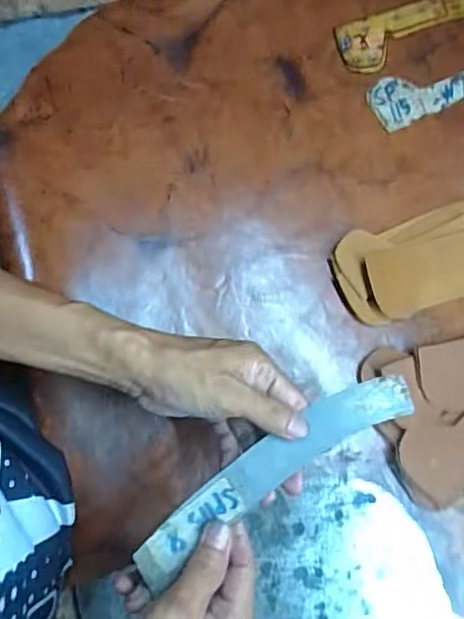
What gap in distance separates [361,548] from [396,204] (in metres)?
0.305

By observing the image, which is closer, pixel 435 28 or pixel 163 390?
pixel 163 390

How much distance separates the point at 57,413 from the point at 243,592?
19.8 cm

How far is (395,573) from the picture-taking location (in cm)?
48.0

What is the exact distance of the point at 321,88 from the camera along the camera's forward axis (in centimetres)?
53.1

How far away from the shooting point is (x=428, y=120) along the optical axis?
1.738 feet

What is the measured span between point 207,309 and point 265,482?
165 mm

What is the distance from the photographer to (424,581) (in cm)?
48.2

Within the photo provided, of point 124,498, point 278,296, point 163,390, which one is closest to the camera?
point 163,390

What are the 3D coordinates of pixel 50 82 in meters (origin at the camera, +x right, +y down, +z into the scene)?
(-0.176, -0.220, 0.493)

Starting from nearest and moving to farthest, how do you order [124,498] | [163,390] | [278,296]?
[163,390] < [124,498] < [278,296]

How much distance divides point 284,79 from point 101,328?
0.329 metres

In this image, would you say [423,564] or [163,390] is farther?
[423,564]

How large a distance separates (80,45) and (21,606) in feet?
1.537

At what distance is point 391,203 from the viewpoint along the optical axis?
519 mm

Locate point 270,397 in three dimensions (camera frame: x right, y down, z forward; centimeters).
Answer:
(2.5, 5.8, 37.4)

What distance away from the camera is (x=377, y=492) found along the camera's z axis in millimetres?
484

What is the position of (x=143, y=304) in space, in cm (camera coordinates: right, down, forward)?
(-7.9, -0.6, 47.7)

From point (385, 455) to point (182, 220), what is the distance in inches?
10.63

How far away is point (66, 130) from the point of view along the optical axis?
49.1cm

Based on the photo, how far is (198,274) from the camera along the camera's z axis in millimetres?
491

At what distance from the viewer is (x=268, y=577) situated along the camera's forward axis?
1.530 ft

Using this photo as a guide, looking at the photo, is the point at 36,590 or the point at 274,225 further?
the point at 274,225
